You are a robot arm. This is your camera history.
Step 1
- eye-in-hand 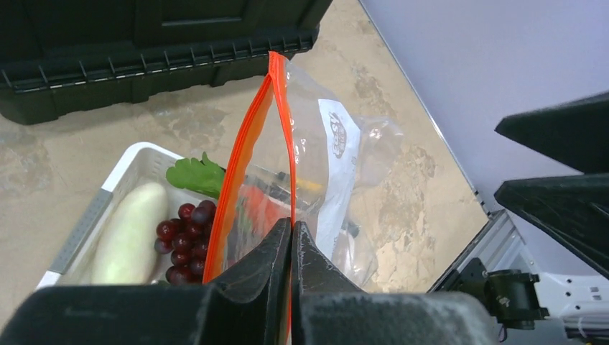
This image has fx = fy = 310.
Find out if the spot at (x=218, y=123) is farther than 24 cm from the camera yep
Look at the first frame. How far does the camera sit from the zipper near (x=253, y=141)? 15.9 cm
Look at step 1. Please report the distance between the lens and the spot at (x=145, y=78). 36.7 cm
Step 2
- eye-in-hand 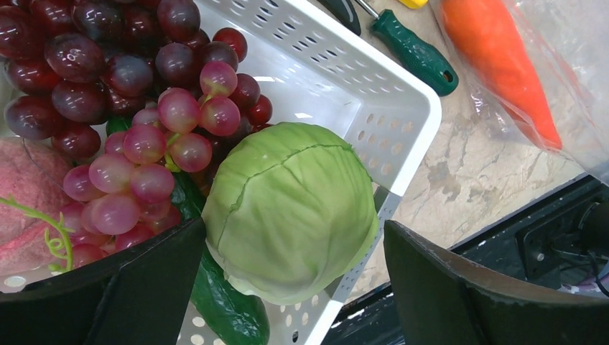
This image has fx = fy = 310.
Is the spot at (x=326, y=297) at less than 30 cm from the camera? yep
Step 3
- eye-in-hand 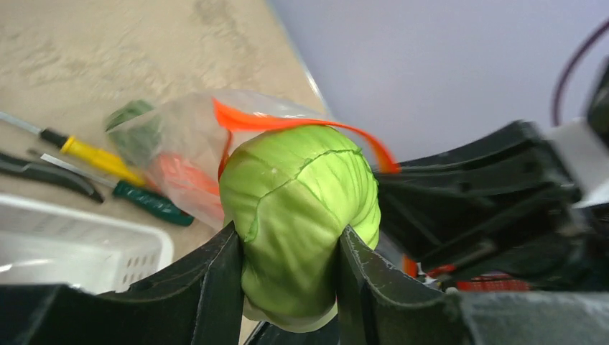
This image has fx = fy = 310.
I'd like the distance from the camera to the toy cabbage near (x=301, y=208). 11.4 cm
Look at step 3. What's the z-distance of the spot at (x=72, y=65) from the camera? 32.1 cm
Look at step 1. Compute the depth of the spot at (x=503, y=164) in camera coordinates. 73.4 cm
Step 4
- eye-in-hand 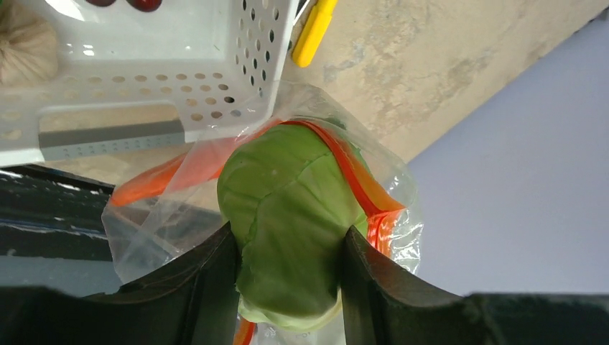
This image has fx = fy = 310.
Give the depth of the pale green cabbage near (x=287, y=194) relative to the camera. 11.7 cm
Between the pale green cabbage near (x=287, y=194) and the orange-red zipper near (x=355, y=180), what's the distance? 3.1 cm
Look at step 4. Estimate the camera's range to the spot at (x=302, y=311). 11.6 cm
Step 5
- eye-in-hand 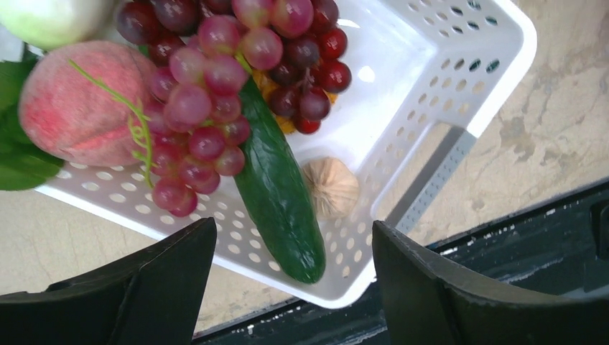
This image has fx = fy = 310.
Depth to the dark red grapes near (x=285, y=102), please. 19.7 cm
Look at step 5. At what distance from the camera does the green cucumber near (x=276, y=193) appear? 18.4 cm
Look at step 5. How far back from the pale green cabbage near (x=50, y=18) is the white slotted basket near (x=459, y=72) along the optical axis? 5.2 cm
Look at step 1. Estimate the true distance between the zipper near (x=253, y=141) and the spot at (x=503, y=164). 75.8 cm
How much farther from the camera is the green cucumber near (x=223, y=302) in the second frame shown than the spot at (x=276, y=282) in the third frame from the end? 6.3 cm
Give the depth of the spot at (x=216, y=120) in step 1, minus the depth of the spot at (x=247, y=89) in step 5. 29.3 cm
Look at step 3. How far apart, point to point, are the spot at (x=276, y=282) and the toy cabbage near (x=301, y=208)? 3.0 cm
